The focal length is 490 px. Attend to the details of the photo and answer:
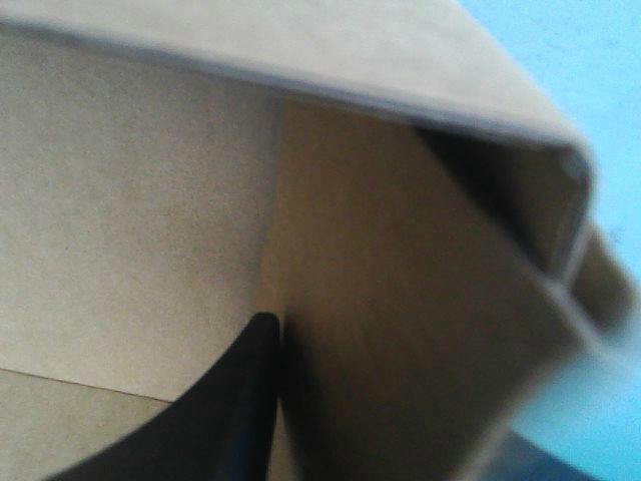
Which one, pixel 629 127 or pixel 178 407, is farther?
pixel 629 127

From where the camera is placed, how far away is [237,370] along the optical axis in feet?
0.293

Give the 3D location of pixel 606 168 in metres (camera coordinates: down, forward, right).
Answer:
(-0.019, 0.194, 0.111)

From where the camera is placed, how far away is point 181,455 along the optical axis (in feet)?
0.209

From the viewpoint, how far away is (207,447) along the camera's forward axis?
2.59 inches

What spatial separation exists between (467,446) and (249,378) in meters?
0.039

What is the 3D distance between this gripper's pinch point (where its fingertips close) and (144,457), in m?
0.064

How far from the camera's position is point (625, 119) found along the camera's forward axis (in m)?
0.191

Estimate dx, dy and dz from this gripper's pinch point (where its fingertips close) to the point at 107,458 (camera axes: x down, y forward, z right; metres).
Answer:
(-0.002, -0.060, -0.028)

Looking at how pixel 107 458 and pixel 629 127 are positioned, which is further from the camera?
pixel 629 127

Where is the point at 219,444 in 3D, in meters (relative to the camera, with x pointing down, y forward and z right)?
(0.030, 0.067, -0.013)

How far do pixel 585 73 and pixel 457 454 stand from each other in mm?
176

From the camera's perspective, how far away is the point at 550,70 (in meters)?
0.193

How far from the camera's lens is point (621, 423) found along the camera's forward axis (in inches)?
7.89

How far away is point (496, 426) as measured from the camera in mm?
62

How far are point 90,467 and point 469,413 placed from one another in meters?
0.047

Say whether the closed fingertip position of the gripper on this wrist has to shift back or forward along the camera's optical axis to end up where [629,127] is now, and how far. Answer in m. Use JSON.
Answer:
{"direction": "forward", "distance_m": 0.069}

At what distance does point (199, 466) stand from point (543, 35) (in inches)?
7.63

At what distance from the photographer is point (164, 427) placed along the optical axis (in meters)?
0.071

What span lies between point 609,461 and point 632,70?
156mm

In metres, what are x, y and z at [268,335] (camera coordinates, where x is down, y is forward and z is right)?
(0.025, 0.104, -0.011)

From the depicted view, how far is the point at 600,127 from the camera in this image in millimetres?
193
